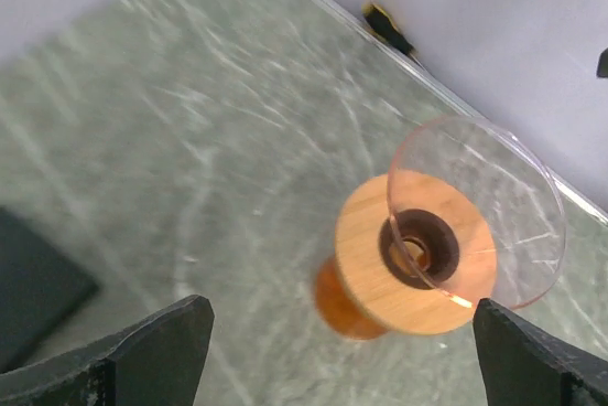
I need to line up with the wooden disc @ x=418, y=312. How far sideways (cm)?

4.3 to the right

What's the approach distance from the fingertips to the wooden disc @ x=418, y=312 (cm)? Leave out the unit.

8.6

